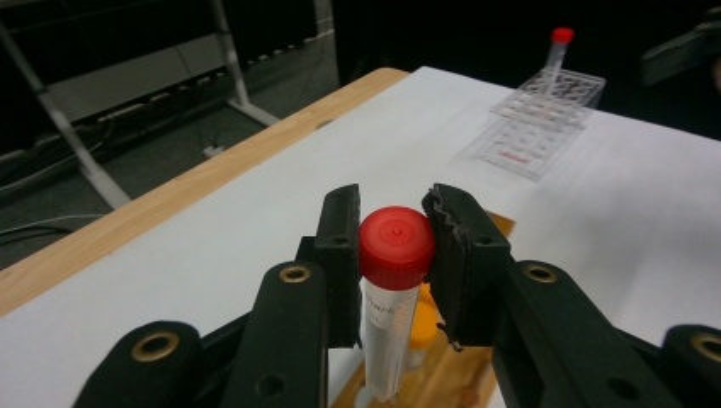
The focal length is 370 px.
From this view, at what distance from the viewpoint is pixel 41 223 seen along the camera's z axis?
1.35 meters

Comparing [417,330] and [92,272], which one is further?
[92,272]

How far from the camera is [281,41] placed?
2442 mm

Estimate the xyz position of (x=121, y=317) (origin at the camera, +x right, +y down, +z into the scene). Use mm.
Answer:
(-215, 101, 329)

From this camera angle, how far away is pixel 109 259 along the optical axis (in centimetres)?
38.2

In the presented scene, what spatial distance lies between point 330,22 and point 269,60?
0.63 metres

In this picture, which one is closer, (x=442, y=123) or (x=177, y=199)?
(x=177, y=199)

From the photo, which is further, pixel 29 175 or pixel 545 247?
pixel 29 175

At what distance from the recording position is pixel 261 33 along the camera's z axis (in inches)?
90.77

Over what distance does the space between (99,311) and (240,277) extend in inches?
5.02

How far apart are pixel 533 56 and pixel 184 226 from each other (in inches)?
40.29

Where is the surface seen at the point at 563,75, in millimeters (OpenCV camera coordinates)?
(273, -174, 493)

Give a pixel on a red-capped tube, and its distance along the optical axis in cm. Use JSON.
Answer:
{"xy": [393, 294], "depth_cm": 9.2}

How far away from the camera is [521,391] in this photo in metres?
0.07

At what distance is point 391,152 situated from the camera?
504 millimetres

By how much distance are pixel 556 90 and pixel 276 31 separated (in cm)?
229.3

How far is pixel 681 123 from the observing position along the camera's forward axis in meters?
0.85

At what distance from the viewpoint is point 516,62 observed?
1086 mm
